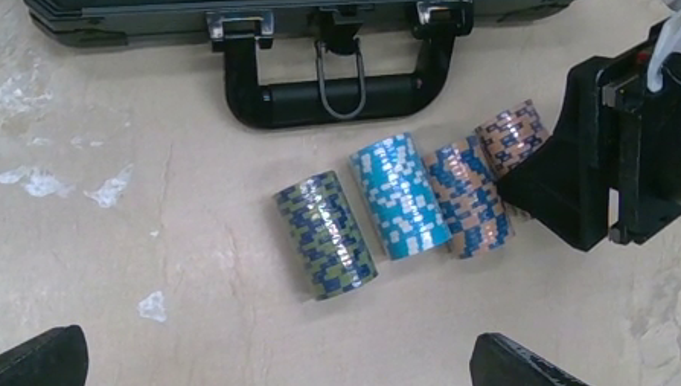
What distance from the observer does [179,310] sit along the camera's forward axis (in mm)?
371

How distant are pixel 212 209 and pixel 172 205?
0.075 feet

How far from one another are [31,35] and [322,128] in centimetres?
17.6

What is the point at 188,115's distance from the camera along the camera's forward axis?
1.272 ft

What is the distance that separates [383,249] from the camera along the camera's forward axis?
1.347 ft

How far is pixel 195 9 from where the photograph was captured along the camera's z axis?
344mm

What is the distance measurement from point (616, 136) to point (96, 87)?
0.28 metres

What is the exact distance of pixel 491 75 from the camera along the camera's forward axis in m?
0.45

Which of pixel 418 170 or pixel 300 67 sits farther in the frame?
pixel 300 67

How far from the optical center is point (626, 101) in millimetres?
307

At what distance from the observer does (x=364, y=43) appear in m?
0.42

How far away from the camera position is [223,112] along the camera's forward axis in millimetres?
394

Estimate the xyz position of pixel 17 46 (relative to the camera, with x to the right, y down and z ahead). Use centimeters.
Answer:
(-18.1, -8.2, 36.4)

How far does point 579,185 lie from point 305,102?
0.16m

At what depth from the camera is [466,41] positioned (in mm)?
449

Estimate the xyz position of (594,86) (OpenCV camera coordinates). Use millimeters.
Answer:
(117, -49, 312)

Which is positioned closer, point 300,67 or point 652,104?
point 652,104

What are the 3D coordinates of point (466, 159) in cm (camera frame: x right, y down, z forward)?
(7.4, -1.9, 39.4)

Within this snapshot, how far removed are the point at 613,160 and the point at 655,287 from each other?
179mm

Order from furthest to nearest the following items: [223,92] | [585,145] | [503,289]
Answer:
1. [503,289]
2. [223,92]
3. [585,145]

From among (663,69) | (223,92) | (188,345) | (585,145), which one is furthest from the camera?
(223,92)

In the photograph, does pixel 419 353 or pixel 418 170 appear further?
pixel 419 353

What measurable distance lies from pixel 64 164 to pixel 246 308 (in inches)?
5.18
